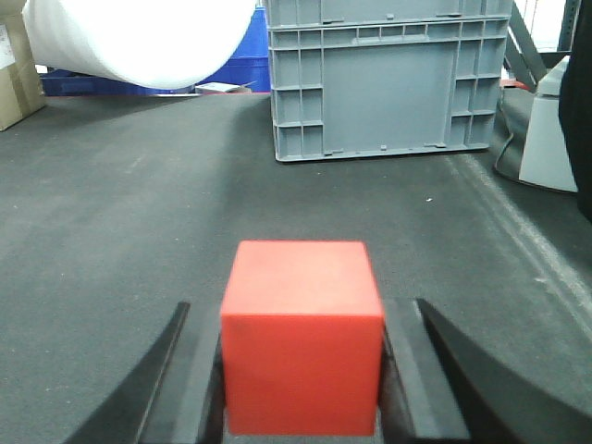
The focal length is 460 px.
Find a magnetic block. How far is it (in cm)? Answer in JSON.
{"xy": [302, 314], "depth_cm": 8.9}
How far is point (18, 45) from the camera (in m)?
1.21
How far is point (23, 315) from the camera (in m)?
0.48
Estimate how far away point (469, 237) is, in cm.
58.5
